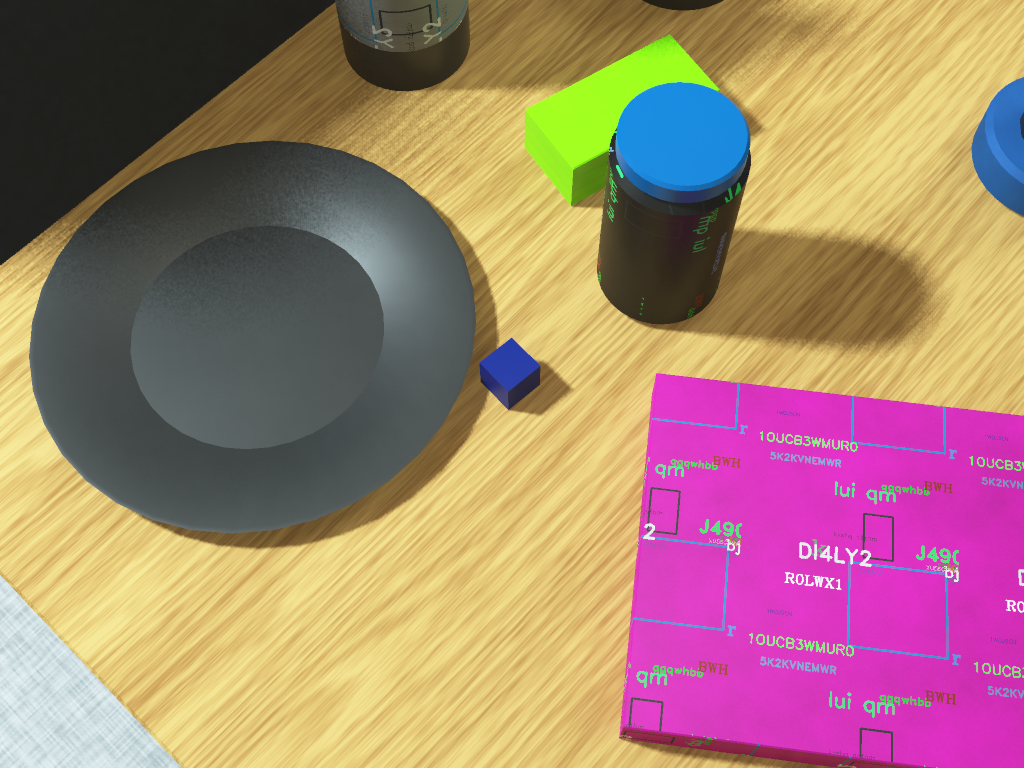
Query: How far is the surface at x=88, y=638 from me, looking through this camera? No need to be exact.
Result: 714 mm
Query: How far is the jar at x=671, y=201 from me, looking through this camera? No need to be exact.
Result: 678 mm
Query: How far is the plate at x=252, y=336 from me, looking through this camera? No need to be exact.
Result: 792 mm
Query: How far is the cube at x=510, y=373 from me, looking through this camera? No need to be exact.
Result: 756 mm
Query: How far is the surface at x=139, y=147 from me, looking through this camera? No need to be exact.
Result: 1182 mm
Query: How far is the surface at x=153, y=605 from me, looking through this camera? No need to be exact.
Result: 722 mm
